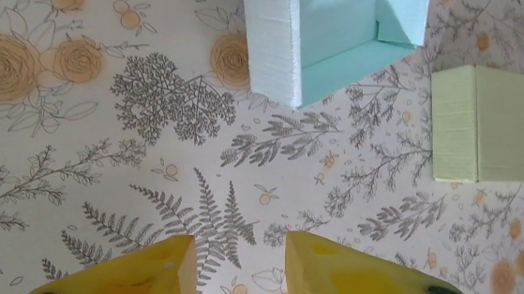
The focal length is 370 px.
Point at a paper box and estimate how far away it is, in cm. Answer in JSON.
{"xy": [480, 103], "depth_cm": 31.1}
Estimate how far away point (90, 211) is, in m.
0.221
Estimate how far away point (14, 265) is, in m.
0.203
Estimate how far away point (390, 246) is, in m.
0.315
